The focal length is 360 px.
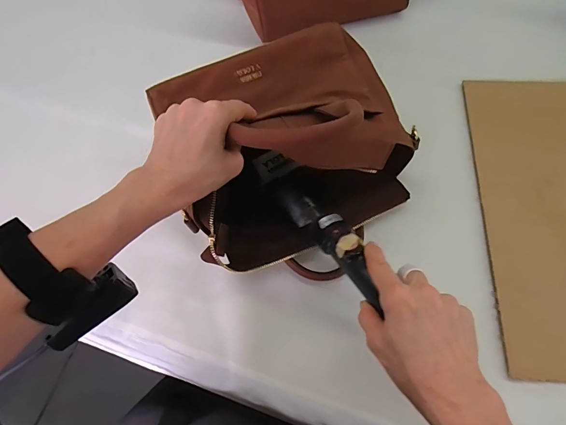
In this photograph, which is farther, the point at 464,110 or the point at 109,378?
the point at 109,378

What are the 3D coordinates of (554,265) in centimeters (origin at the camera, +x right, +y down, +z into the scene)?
(31.9, 6.2, 42.8)

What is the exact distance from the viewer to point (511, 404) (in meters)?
0.364

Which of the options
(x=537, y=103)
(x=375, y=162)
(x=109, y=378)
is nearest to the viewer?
(x=375, y=162)

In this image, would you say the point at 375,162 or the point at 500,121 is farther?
the point at 500,121

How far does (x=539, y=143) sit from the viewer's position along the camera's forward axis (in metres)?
0.483

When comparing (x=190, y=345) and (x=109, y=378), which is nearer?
(x=190, y=345)

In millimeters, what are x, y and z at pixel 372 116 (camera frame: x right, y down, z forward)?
(92, -99, 376)

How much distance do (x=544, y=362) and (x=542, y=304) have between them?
2.48 inches

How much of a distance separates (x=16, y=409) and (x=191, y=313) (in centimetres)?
108.2

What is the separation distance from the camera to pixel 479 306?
0.400 m

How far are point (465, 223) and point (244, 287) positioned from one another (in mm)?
274

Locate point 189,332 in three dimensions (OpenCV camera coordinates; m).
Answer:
(-0.103, 0.132, 0.398)

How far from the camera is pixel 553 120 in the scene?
48.8cm

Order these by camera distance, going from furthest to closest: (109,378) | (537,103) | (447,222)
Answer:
(109,378) > (537,103) > (447,222)

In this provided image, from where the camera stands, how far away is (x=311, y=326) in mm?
404

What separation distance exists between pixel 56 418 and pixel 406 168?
1.287 meters

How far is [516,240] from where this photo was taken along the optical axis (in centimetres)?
44.8

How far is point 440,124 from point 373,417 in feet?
1.209

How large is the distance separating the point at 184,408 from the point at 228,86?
41.6cm

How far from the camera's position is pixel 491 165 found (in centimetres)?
48.6

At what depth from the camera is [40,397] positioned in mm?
1133

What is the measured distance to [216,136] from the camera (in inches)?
11.38
